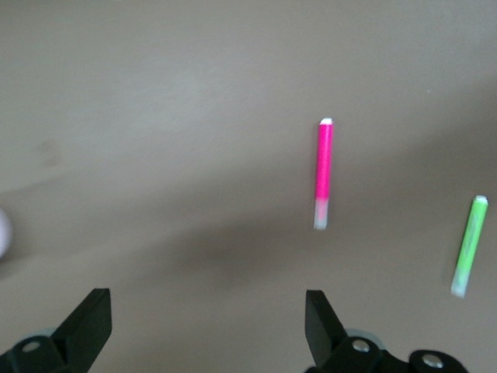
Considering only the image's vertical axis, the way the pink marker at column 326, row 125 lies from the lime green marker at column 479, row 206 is up.
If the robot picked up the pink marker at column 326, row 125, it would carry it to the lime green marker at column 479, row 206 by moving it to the right in the frame.
